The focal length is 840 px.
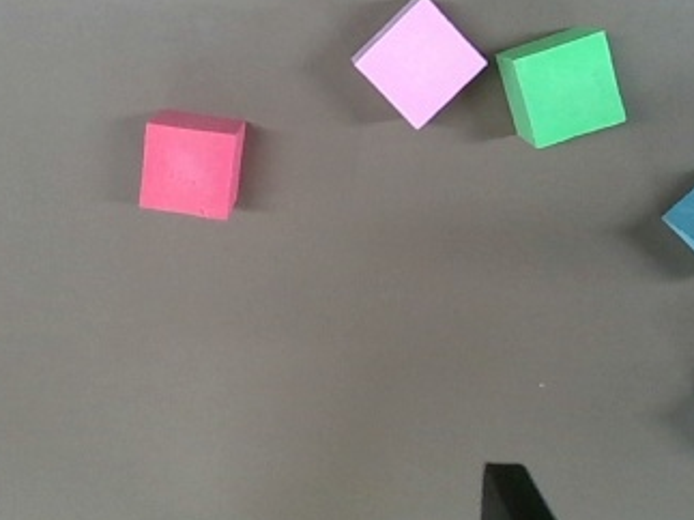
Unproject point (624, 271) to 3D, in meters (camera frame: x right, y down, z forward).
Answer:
(0.208, 0.008, 0.647)

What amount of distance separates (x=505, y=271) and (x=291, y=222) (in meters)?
0.17

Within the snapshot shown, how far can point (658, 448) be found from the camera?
2.284ft

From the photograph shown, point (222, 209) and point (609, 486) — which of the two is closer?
point (222, 209)

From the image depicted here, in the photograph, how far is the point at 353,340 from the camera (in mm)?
661

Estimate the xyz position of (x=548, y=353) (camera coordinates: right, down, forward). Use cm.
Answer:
(15.6, 7.1, 66.8)

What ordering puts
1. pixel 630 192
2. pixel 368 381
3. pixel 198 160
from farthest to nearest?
pixel 368 381 → pixel 630 192 → pixel 198 160

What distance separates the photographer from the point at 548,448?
0.69 meters

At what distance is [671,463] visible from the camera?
701mm

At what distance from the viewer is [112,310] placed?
25.58 inches

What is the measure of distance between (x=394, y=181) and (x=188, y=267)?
17.1 cm

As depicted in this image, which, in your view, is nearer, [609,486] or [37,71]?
[37,71]

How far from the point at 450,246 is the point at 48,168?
30.9cm

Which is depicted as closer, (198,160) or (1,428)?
(198,160)

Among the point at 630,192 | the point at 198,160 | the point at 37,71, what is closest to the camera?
the point at 198,160

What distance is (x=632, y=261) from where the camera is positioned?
0.65 m

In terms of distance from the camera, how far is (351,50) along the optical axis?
0.59m

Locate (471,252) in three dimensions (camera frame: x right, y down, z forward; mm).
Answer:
(93, -7, 640)

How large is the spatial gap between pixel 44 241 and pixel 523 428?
407mm

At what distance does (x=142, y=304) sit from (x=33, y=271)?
0.293 ft

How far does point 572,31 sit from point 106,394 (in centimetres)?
45.1

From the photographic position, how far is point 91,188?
61.7 cm

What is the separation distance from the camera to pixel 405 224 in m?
0.63
